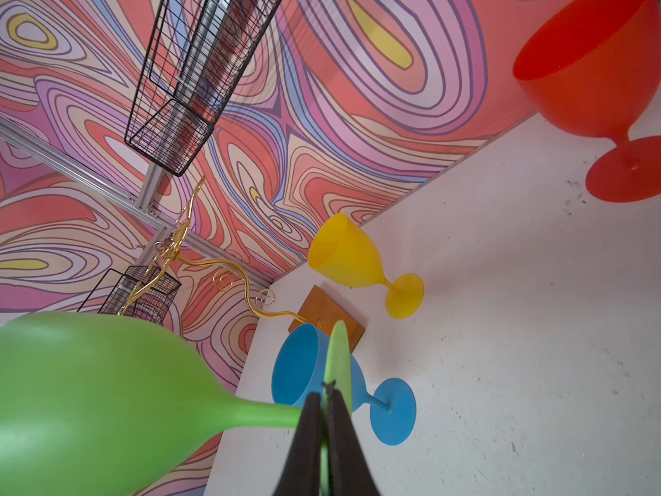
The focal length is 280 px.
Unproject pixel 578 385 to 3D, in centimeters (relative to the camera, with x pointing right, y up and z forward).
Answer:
(21.5, -11.1, 24.9)

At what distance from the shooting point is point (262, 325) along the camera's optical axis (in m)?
0.840

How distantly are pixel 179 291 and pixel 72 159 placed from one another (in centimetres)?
44.4

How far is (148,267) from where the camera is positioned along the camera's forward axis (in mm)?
751

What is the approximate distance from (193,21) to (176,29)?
4.2 centimetres

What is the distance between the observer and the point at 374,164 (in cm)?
59.5

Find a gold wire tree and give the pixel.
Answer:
(199, 263)

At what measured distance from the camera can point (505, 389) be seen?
287mm

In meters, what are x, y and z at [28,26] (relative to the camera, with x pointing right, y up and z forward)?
(-0.586, 0.404, 0.511)

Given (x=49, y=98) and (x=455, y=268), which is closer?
(x=455, y=268)

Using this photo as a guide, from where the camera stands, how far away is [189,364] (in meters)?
0.123

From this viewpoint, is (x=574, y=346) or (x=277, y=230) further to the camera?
(x=277, y=230)

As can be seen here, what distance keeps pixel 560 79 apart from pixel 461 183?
271 millimetres

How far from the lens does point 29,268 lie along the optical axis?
617 mm

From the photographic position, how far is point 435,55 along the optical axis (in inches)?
17.28

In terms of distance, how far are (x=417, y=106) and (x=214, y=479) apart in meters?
0.850

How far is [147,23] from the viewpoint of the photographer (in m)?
0.476
